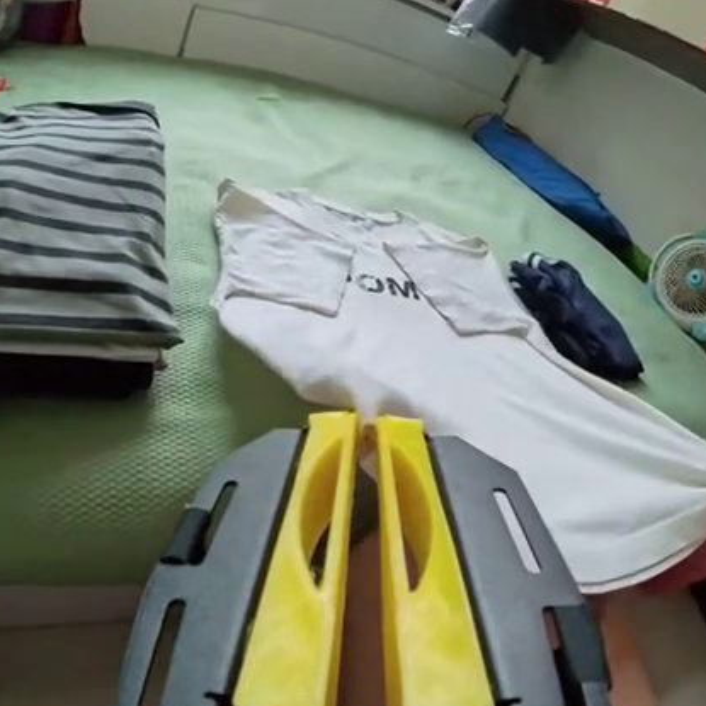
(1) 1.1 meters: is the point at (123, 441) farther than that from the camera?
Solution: no
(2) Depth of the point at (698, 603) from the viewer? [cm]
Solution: ~122.3 centimeters
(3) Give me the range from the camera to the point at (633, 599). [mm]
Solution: ~1160 millimeters
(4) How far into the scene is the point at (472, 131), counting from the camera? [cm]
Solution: ~213.1 centimeters
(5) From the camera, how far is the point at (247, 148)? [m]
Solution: ~1.066 meters
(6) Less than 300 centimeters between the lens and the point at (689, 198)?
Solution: yes
